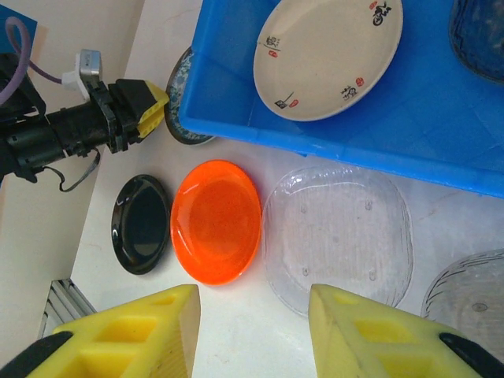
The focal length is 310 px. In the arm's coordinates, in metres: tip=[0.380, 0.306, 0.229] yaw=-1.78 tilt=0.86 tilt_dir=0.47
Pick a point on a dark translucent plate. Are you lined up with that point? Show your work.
Dark translucent plate: at (482, 31)
Spot straight below the gripper: (399, 261)
Offset right in the picture ≈ 0.073 m
Offset up in the picture ≈ 0.172 m
Picture right, in the arm's axes = (cos(yaw), sin(yaw)) = (cos(-1.78), sin(-1.78)) = (-0.208, -0.978)
Picture up, in the arm's axes = (-sin(yaw), cos(yaw)) = (0.978, -0.208)
Move = offset right · picture right + offset up · picture up = 0.073 · (-0.208, -0.978) + 0.172 · (0.978, -0.208) = (0.153, -0.107) m
Goal = tip + move = (0.380, 0.306) + (0.153, -0.107) = (0.533, 0.199) m
Length of the move = √(0.153² + (-0.107)²) = 0.187 m
Lined up (within 0.02 m)? 0.187 ≥ 0.02, so no
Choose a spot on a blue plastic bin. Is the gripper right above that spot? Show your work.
Blue plastic bin: at (440, 117)
Spot straight below the gripper: (399, 261)
Offset right in the picture ≈ 0.041 m
Offset up in the picture ≈ 0.117 m
Picture right, in the arm's axes = (cos(yaw), sin(yaw)) = (cos(-1.78), sin(-1.78)) = (-0.208, -0.978)
Picture up, in the arm's axes = (-sin(yaw), cos(yaw)) = (0.978, -0.208)
Move = offset right · picture right + offset up · picture up = 0.041 · (-0.208, -0.978) + 0.117 · (0.978, -0.208) = (0.106, -0.064) m
Goal = tip + move = (0.380, 0.306) + (0.106, -0.064) = (0.486, 0.242) m
Length of the move = √(0.106² + (-0.064)²) = 0.124 m
Lined up (within 0.02 m)? 0.124 ≥ 0.02, so no
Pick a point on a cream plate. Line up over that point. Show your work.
Cream plate: at (327, 55)
Spot straight below the gripper: (399, 261)
Offset right in the picture ≈ -0.049 m
Offset up in the picture ≈ 0.199 m
Picture right, in the arm's axes = (cos(yaw), sin(yaw)) = (cos(-1.78), sin(-1.78)) = (-0.208, -0.978)
Picture up, in the arm's axes = (-sin(yaw), cos(yaw)) = (0.978, -0.208)
Move = offset right · picture right + offset up · picture up = -0.049 · (-0.208, -0.978) + 0.199 · (0.978, -0.208) = (0.205, 0.007) m
Goal = tip + move = (0.380, 0.306) + (0.205, 0.007) = (0.585, 0.313) m
Length of the move = √(0.205² + 0.007²) = 0.205 m
Already lined up (within 0.02 m)? 0.205 ≥ 0.02, so no
